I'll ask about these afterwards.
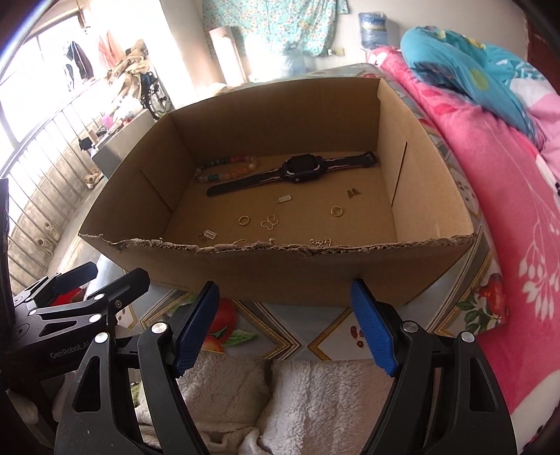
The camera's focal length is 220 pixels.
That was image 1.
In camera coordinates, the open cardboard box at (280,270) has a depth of 9.5 centimeters.
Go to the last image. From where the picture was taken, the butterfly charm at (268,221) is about 25.3 centimeters away.
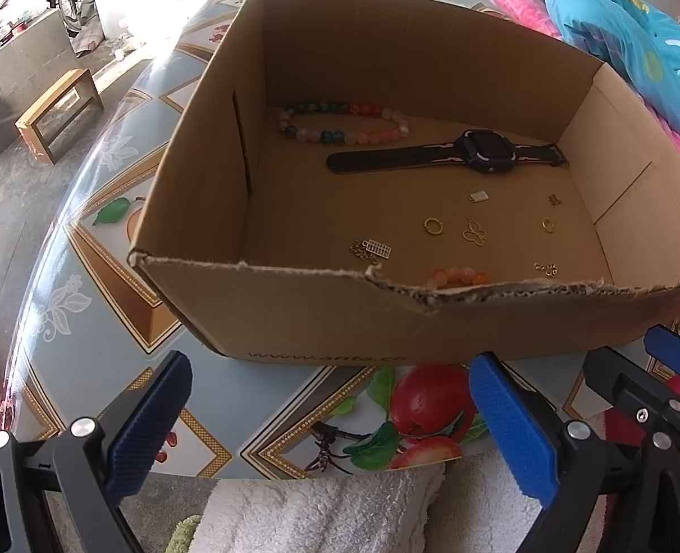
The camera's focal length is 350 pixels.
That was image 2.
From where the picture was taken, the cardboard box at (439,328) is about 10.4 centimeters away.
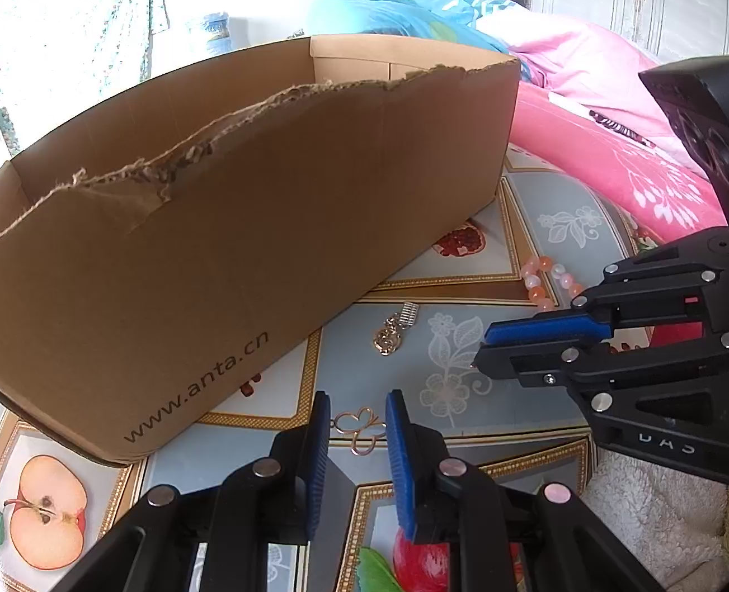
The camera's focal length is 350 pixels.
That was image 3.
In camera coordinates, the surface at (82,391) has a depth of 7.1 centimeters.
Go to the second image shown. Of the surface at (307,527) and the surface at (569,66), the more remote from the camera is the surface at (569,66).
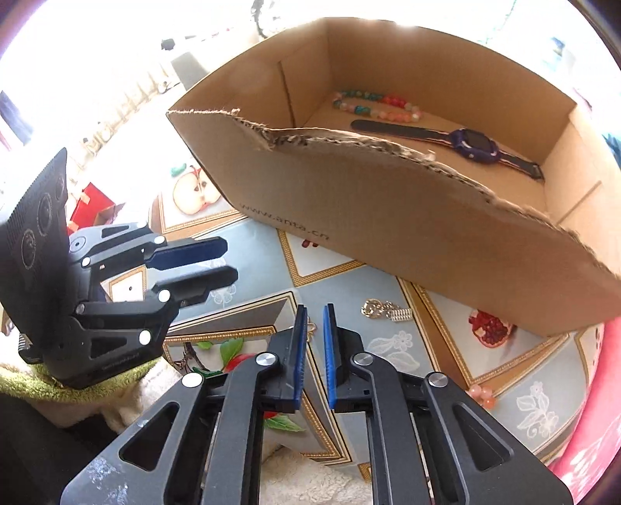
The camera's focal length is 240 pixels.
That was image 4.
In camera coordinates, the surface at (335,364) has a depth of 7.9 centimeters.
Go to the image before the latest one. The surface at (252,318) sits 11.4 centimeters from the camera.
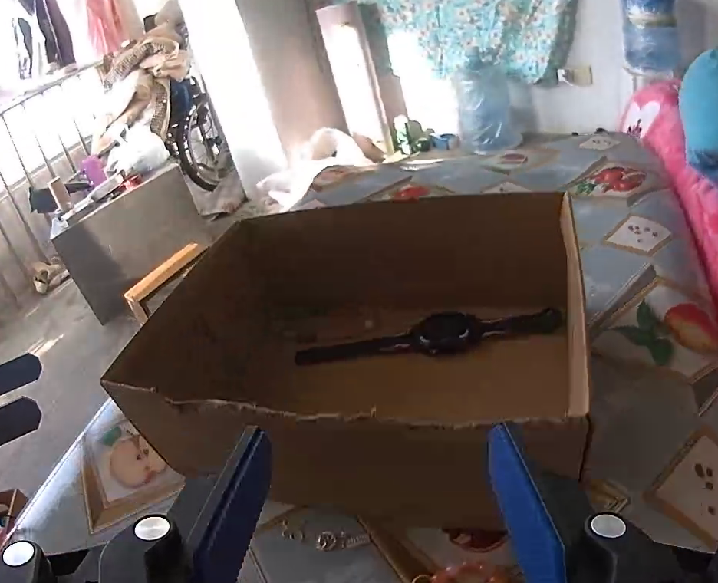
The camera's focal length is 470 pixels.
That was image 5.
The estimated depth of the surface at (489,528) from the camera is 23.3 centimeters.
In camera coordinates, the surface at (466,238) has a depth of 35.8 centimeters.
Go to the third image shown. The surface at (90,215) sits 5.4 centimeters from the camera.
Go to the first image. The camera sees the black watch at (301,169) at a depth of 27.6 centimeters.
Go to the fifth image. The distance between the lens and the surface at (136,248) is 141.3 centimeters.
